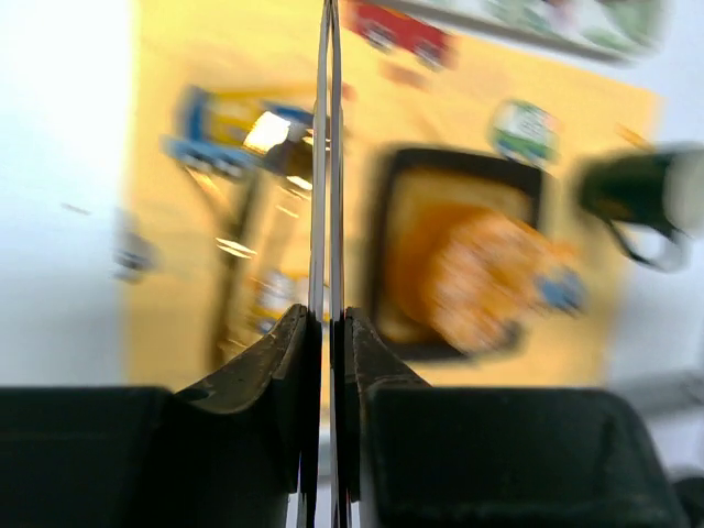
distance from camera to the point at (x=590, y=70)?
[A] 18.0 in
[B] 8.6 in
Answer: A
What depth would a depth sensor at the camera report for the bread at pixel (x=490, y=275)?
[A] 8.3 in
[B] 21.6 in
[C] 13.4 in
Answer: C
the point at (x=629, y=382) or the point at (x=208, y=135) nearer to camera
[A] the point at (x=208, y=135)
[B] the point at (x=629, y=382)
Answer: A
Compare the depth of the point at (x=634, y=180) and the point at (x=196, y=53). Which is farther?
[A] the point at (x=196, y=53)
[B] the point at (x=634, y=180)
Answer: B
What's the range from the camera to the point at (x=121, y=370)?
[A] 12.7 in
[B] 3.5 in
[C] 1.9 in
[D] 6.7 in
Answer: A
